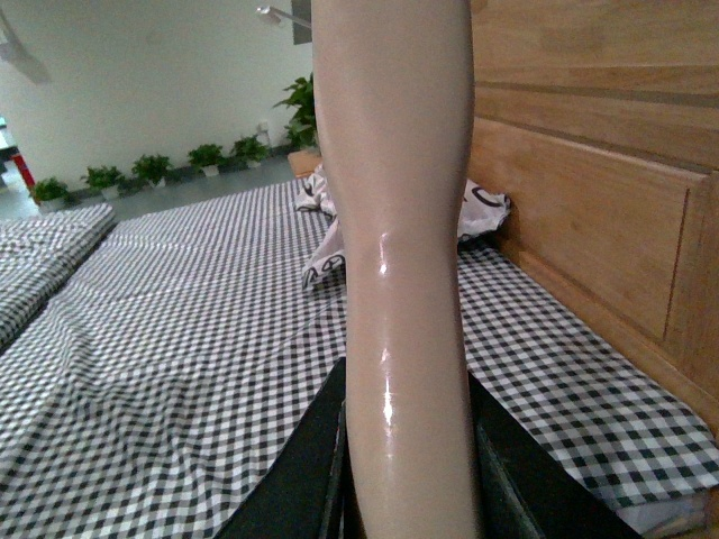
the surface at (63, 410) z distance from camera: 26.2 inches
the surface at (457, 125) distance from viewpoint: 3.8 inches
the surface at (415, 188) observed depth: 3.6 inches
